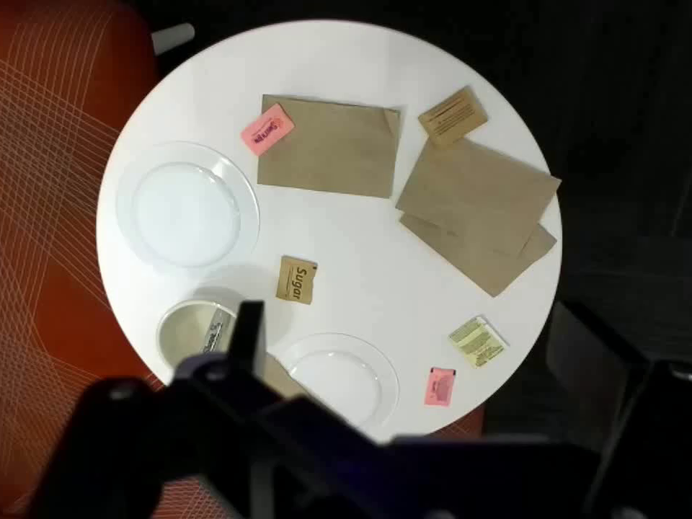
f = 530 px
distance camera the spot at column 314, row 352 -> 74.3 cm
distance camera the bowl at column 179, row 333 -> 71.4 cm
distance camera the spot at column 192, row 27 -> 126.3 cm
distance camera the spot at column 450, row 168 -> 64.0 cm
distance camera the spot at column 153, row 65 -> 97.0 cm
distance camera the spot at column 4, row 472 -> 116.0 cm
